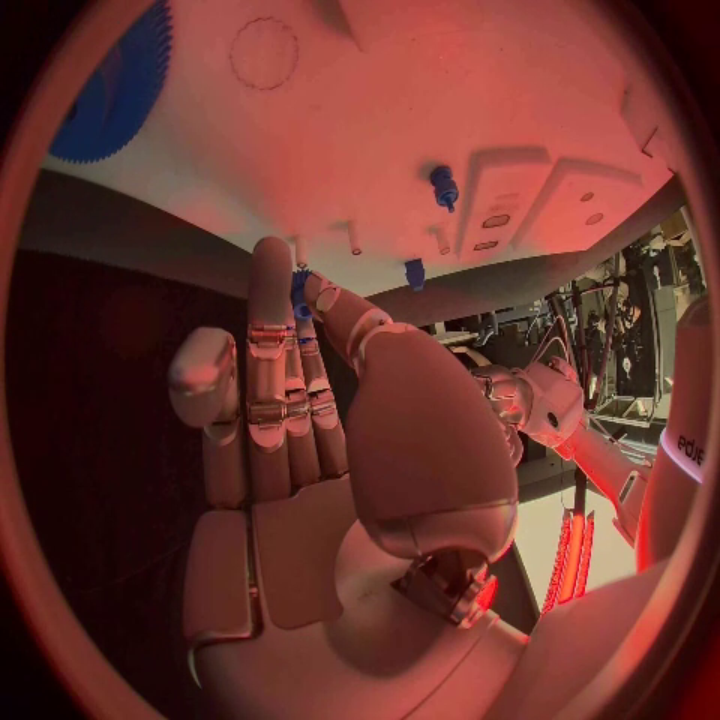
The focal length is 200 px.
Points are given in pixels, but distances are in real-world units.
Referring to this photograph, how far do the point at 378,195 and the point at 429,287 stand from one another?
20.3 centimetres

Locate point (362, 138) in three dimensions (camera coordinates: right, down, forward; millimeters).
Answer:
(4, -82, 72)

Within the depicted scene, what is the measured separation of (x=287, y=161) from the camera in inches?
3.00

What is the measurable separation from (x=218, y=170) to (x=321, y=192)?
0.189 feet

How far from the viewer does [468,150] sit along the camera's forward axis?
0.076 metres

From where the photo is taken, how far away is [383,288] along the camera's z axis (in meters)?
0.263

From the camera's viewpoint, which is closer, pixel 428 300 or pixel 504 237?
pixel 504 237

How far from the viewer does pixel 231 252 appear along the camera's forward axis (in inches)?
5.42

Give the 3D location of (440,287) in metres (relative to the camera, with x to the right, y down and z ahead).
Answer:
(0.134, -0.091, 0.292)

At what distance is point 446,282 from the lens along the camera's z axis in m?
0.276

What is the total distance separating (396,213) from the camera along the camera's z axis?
128 mm

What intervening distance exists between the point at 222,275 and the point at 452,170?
19.6cm

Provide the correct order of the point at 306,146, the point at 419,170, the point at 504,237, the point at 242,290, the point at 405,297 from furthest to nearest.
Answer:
the point at 405,297 > the point at 242,290 > the point at 504,237 > the point at 419,170 > the point at 306,146

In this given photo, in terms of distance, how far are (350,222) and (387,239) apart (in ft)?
0.134

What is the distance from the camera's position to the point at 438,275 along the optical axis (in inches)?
9.53

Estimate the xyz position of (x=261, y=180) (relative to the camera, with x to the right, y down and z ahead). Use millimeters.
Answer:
(-48, -74, 82)

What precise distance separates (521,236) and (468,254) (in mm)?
57

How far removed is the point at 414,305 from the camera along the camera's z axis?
37.8 cm

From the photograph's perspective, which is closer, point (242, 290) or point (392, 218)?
point (392, 218)

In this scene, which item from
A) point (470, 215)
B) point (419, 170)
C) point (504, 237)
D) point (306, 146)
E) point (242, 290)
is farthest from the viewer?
point (242, 290)

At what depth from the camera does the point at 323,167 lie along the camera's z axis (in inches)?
3.33

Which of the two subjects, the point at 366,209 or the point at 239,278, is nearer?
the point at 366,209

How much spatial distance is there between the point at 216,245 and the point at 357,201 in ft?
0.352
